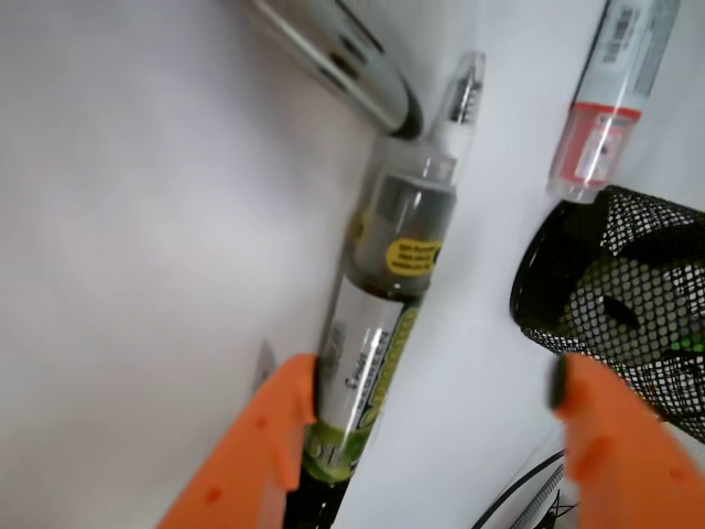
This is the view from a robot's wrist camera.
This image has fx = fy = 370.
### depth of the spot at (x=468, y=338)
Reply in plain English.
Seen from the camera, the spot at (x=468, y=338) lies at a depth of 6.8 in.

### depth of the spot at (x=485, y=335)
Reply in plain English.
Seen from the camera, the spot at (x=485, y=335) lies at a depth of 7.2 in.

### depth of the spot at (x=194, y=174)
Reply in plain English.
Seen from the camera, the spot at (x=194, y=174) lies at a depth of 2.7 in.

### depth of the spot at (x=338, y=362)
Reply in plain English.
Seen from the camera, the spot at (x=338, y=362) lies at a depth of 3.6 in.

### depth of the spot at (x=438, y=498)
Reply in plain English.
Seen from the camera, the spot at (x=438, y=498) lies at a depth of 10.3 in.

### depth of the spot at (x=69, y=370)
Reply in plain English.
Seen from the camera, the spot at (x=69, y=370) lies at a depth of 2.7 in.

